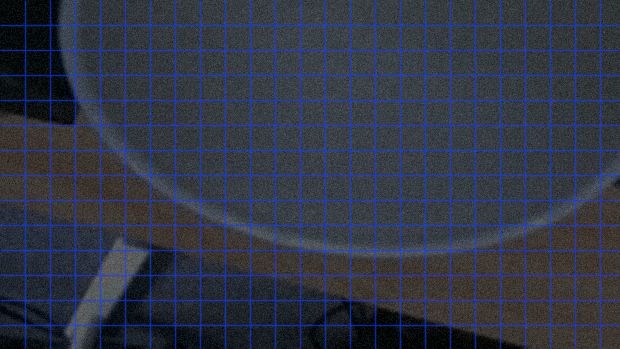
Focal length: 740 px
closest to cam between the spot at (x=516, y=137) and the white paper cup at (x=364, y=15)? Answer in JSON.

{"estimate": "spot at (x=516, y=137)"}

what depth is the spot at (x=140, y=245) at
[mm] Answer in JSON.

{"estimate_mm": 1552}

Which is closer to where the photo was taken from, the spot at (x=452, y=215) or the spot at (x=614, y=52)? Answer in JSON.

{"estimate": "spot at (x=614, y=52)"}

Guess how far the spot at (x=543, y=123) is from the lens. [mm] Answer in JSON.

{"estimate_mm": 112}

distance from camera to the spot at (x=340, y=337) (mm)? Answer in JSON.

{"estimate_mm": 1847}

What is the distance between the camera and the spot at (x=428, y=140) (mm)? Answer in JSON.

{"estimate_mm": 126}

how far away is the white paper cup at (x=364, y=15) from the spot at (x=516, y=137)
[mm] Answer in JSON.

{"estimate_mm": 40}

